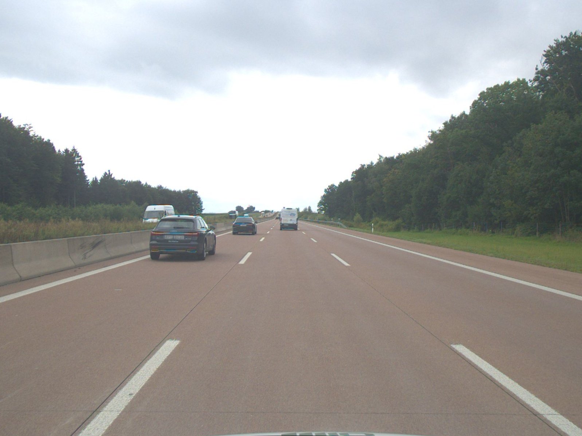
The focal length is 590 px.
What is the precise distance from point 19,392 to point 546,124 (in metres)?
66.7

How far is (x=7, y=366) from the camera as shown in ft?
19.8

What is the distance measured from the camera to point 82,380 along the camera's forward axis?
5451 mm

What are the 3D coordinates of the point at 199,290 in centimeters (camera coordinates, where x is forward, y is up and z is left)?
(1211, -143, 189)

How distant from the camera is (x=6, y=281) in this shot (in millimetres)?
12450

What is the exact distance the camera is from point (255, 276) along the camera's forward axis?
15212 millimetres

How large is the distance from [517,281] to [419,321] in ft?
23.5

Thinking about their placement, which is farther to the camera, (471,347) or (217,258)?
(217,258)

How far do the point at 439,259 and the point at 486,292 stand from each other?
10.2m

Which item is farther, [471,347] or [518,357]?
[471,347]

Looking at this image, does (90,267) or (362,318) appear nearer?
(362,318)

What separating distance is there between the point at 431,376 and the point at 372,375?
0.59 m

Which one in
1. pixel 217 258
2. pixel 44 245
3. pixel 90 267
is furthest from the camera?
pixel 217 258

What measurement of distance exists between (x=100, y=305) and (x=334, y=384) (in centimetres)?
579

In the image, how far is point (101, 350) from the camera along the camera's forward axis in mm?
6729

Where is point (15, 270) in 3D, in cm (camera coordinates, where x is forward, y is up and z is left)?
(1330, -112, 621)

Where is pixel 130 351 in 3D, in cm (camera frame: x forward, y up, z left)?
(669, -145, 182)

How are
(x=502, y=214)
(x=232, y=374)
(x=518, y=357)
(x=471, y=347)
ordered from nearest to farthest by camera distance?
(x=232, y=374)
(x=518, y=357)
(x=471, y=347)
(x=502, y=214)

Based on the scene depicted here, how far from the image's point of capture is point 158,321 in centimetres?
867

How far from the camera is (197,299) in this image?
10862 millimetres

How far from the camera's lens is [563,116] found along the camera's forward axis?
63.3 metres

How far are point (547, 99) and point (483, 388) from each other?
80372 mm

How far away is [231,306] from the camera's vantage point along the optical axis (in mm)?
10047
